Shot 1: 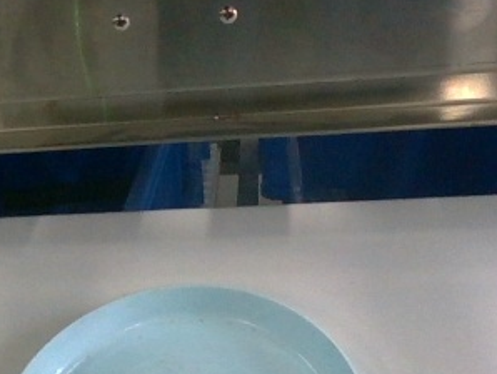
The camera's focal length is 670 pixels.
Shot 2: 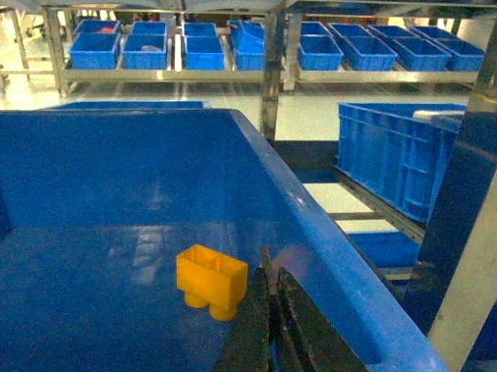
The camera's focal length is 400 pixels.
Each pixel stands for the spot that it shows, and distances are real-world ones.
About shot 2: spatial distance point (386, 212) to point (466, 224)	53.7 cm.
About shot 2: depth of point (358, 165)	89.1 cm.
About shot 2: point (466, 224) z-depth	23.3 cm.
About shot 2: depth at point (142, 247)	51.2 cm.
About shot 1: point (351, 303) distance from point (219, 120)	13.3 cm.
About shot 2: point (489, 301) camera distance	26.3 cm.
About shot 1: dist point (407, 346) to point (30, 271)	24.5 cm.
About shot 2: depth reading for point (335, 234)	19.5 cm.
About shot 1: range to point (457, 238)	44.2 cm.
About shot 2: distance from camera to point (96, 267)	46.9 cm.
